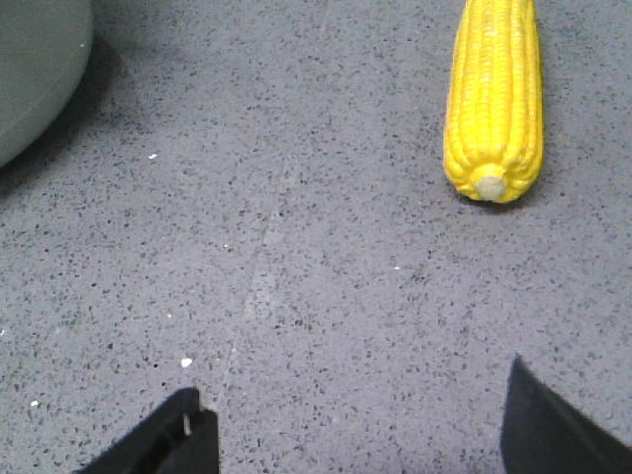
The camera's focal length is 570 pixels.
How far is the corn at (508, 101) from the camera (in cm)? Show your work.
True span ≈ 4.6 cm
Endpoints: (448, 101), (541, 101)
Span in the image = 541 − 448 = 93 px
Depth = focal length × true span ÷ span in the image = 570 × 4.6 ÷ 93 = 28.2 cm
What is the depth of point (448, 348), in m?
0.272
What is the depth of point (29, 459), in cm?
25.6
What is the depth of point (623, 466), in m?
0.080
